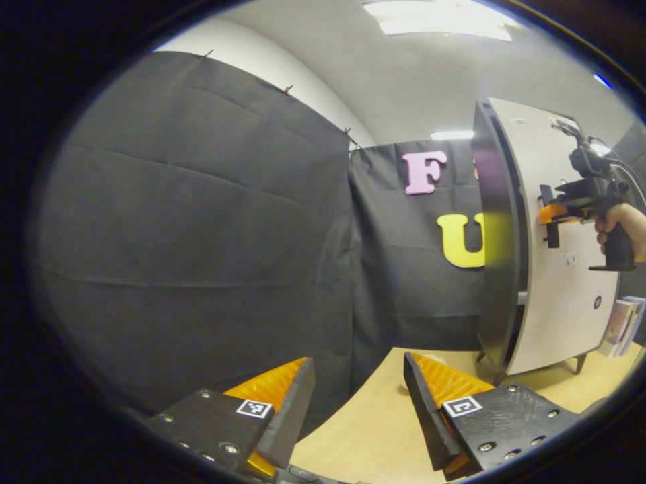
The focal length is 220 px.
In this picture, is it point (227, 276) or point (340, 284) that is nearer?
point (227, 276)

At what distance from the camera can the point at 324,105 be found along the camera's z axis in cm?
182.0

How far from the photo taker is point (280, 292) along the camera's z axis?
0.819 metres

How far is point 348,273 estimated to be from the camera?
3.787ft

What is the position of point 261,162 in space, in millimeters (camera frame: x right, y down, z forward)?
(-261, -367, 803)

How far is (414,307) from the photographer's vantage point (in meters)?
0.969

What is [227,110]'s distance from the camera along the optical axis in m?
0.650

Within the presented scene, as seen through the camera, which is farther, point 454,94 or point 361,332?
point 454,94

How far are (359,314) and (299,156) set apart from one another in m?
0.983

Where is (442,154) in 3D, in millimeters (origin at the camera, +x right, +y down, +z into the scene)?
(752, -659, 1128)

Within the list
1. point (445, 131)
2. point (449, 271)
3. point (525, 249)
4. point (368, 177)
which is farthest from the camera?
point (445, 131)

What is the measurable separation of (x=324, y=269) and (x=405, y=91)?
8.258 ft

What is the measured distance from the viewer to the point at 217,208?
65.0cm

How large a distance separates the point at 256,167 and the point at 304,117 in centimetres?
52.8

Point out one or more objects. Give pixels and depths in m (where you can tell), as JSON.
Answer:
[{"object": "desk", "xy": [367, 430]}, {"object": "cabinet", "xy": [495, 249], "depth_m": 0.499}]

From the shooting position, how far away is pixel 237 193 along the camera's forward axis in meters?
0.716

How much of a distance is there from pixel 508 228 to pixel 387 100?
264.2 centimetres

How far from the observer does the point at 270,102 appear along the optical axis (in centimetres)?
82.7
